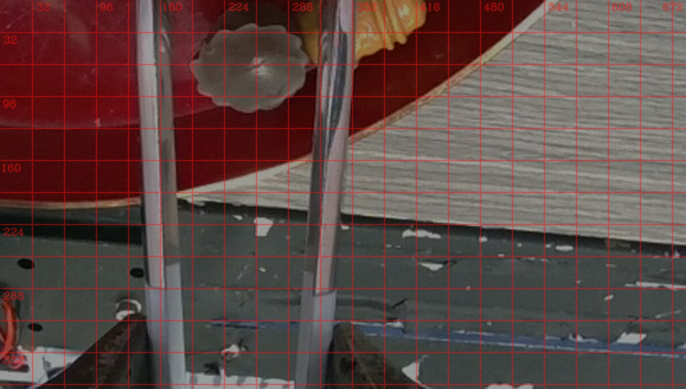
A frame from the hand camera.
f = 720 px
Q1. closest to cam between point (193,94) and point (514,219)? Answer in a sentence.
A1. Comparing point (193,94) with point (514,219), the nearer to the camera is point (193,94).

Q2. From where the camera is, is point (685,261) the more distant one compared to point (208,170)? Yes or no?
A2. Yes.

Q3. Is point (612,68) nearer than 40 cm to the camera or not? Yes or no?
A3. Yes.

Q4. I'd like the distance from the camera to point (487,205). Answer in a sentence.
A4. From the look of it, point (487,205) is 26.2 cm from the camera.

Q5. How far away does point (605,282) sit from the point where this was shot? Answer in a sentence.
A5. From where the picture was taken, point (605,282) is about 30.0 cm away.

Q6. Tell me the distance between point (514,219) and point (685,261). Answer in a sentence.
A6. Point (685,261) lies at a distance from point (514,219) of about 7.8 cm.

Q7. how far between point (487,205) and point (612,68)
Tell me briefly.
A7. The straight-line distance between point (487,205) and point (612,68) is 6.1 cm.

